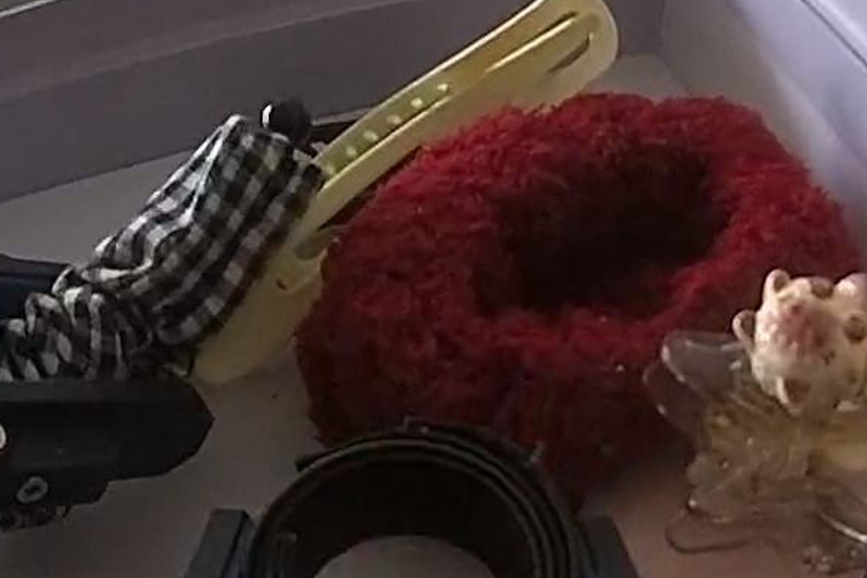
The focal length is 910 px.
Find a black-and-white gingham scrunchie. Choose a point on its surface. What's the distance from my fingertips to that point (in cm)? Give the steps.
Where the fingertips would meet: at (414, 534), depth ≈ 12.9 cm
Black-and-white gingham scrunchie: at (160, 284), depth ≈ 14.2 cm
Forward = object depth − fingertip depth = 14.2 − 12.9 = 1.3 cm
Right of the fingertips ≈ -4.1 cm
Down from the fingertips ≈ -3.6 cm
Distance = √(forward² + right² + down²) = √(1.3² + (-4.1)² + (-3.6)²) = 5.6 cm
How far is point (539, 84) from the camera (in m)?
0.17
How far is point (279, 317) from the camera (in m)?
0.16
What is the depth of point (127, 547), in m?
0.16
